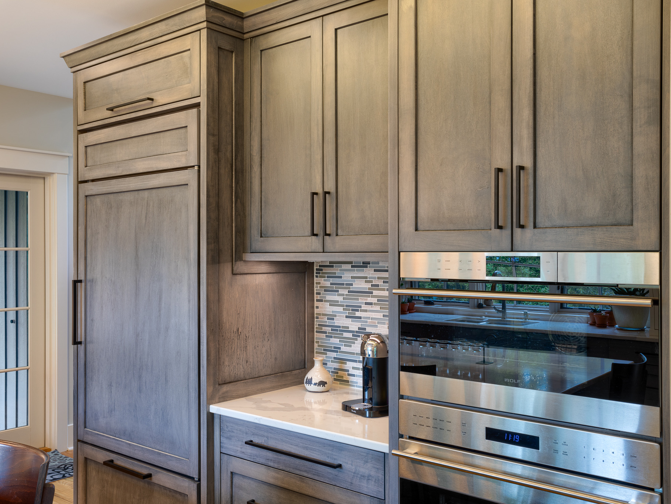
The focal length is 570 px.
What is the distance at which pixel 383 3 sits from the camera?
6.33 feet

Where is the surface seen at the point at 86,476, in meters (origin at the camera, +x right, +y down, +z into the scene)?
(-1.21, 1.09, 2.75)

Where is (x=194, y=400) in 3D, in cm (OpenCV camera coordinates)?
(-55, 58, 224)

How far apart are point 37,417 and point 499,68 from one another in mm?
4176

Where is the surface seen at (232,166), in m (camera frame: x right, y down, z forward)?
(-0.42, -0.35, 2.31)

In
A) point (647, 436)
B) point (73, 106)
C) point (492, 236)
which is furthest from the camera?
point (73, 106)

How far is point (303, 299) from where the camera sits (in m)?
2.60

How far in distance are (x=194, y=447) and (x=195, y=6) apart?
1720mm

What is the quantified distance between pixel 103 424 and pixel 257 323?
0.93 m

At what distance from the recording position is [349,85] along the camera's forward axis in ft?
6.64

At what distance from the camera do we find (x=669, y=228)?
4.10ft

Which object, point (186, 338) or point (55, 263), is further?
point (55, 263)

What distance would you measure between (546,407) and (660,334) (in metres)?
0.32

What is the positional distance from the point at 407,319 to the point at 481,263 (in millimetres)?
291

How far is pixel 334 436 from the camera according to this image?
185 centimetres

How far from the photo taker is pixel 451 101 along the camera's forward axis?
160 centimetres

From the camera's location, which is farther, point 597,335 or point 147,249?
point 147,249

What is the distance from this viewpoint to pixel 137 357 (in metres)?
2.48

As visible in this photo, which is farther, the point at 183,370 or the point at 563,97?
the point at 183,370

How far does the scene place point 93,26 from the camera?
3.00 m

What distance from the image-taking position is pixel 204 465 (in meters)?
2.21

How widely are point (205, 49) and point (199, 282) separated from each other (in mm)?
905

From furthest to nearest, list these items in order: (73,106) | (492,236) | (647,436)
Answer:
(73,106)
(492,236)
(647,436)
